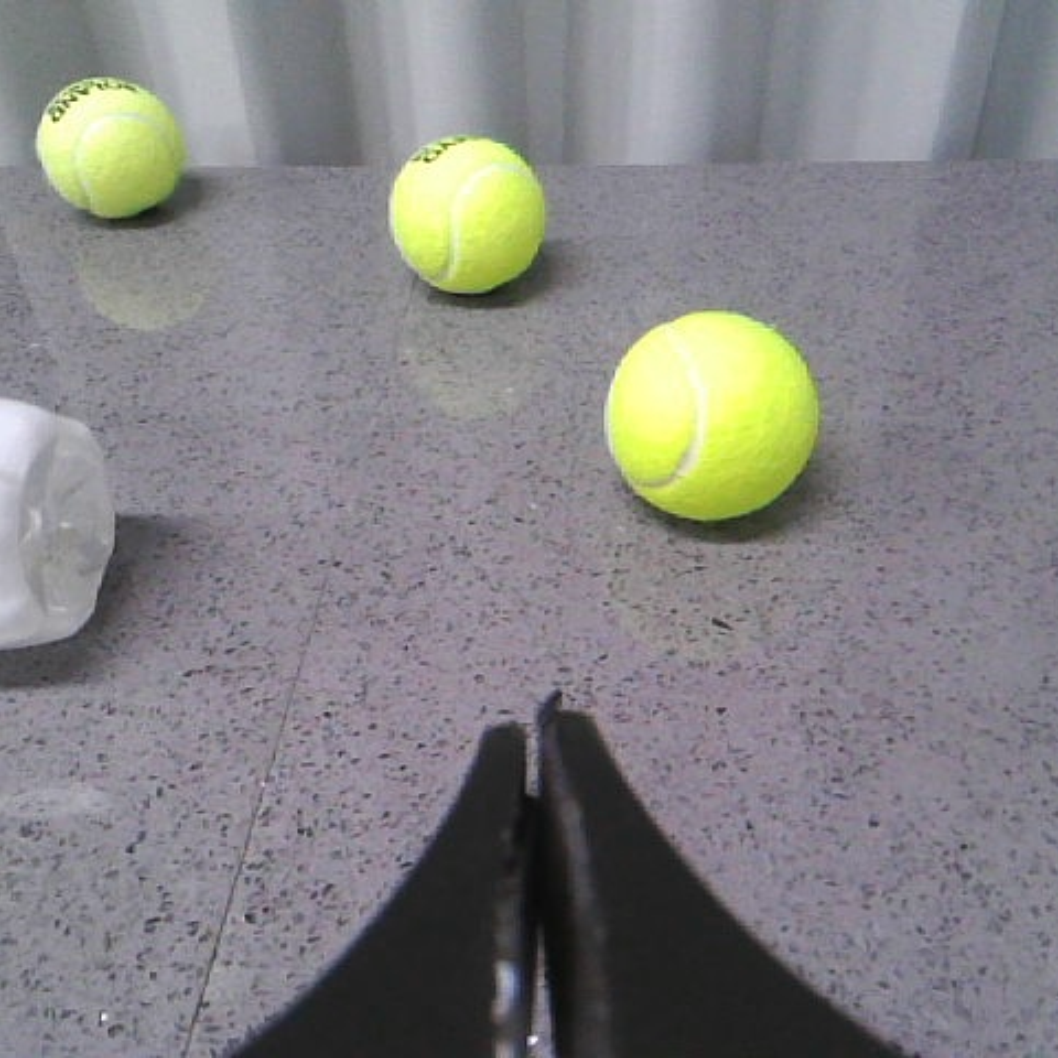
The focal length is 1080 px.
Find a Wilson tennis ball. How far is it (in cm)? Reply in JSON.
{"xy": [109, 137], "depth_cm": 51.8}
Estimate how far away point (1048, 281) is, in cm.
48.7
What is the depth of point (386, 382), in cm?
43.4
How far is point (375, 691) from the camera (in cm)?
30.6
